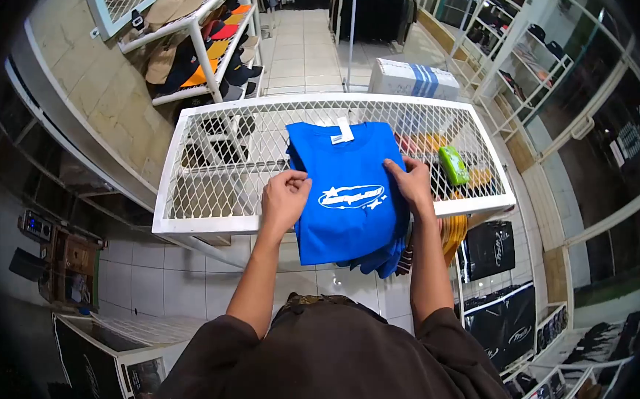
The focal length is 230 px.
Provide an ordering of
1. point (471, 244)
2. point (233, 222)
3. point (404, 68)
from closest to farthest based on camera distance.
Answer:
point (233, 222) → point (471, 244) → point (404, 68)

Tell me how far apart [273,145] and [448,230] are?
0.62m

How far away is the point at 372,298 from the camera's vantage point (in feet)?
4.39

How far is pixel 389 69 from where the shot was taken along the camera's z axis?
4.104 ft

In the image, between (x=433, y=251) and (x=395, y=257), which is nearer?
(x=433, y=251)

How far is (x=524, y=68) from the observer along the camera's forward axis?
4.414 ft

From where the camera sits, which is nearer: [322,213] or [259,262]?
[259,262]

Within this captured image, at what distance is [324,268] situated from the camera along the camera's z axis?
1.41 m

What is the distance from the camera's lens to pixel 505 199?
1.591 ft

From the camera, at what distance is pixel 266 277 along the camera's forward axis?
1.174 ft

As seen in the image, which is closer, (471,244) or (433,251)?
(433,251)

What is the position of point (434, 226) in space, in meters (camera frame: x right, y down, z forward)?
(0.204, 0.049, 0.368)

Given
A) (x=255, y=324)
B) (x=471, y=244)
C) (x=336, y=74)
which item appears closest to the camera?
(x=255, y=324)

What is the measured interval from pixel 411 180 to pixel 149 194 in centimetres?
79.4

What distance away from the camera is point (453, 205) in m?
0.48

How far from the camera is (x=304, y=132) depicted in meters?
0.53

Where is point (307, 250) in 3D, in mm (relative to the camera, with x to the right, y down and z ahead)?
(-25, 101, 442)

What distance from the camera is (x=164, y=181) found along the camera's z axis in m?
0.49

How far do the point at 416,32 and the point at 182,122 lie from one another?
12.513ft

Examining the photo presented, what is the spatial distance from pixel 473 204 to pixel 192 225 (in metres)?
0.67

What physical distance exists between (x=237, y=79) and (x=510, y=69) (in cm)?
260.5

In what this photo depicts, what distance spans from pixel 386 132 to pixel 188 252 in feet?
4.96

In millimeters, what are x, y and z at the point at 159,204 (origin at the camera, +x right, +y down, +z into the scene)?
(-400, 14, 462)
